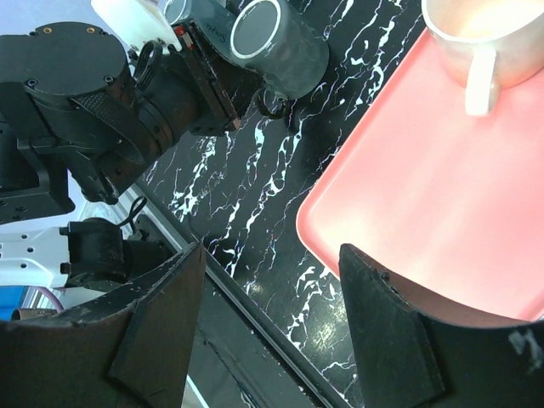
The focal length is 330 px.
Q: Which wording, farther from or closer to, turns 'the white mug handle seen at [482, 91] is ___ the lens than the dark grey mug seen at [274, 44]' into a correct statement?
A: closer to
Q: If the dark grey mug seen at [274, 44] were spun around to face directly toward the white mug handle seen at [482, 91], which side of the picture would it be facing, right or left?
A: right
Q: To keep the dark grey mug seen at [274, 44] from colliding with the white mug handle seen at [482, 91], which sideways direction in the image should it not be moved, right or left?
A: right
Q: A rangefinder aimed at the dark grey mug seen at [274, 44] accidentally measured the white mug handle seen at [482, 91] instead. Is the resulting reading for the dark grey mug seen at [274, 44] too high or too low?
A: too low
